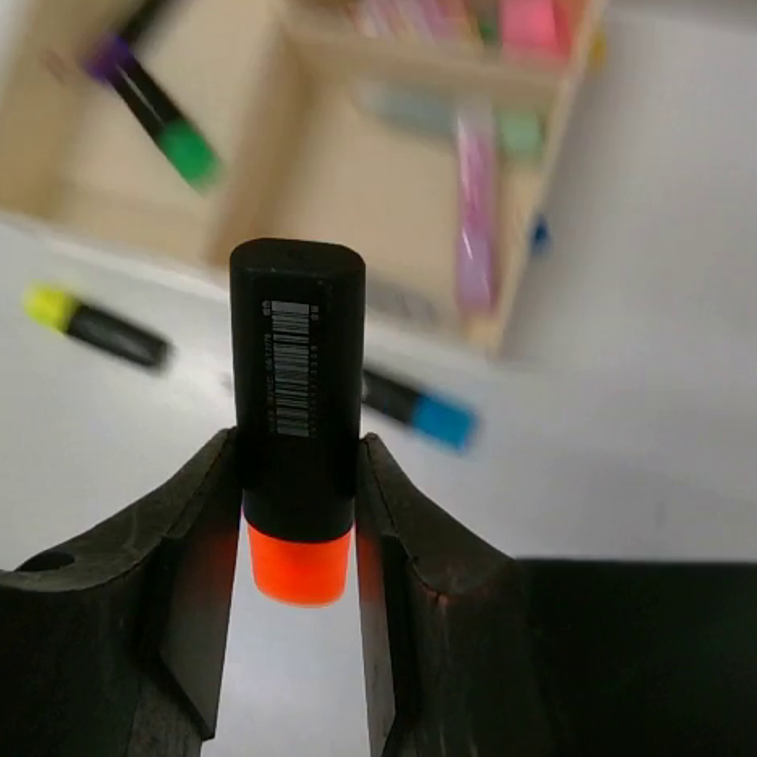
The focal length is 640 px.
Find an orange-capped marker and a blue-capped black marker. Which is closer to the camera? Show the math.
Orange-capped marker: pixel (296, 291), depth: about 11.2 cm
Blue-capped black marker: pixel (440, 418), depth: about 38.6 cm
Comparison: 11.2 < 38.6
Closer to the camera: orange-capped marker
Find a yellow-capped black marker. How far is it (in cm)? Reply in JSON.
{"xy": [52, 304], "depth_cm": 44.1}
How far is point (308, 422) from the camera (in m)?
0.127
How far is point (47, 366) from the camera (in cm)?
45.2
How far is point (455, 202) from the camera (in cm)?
40.5
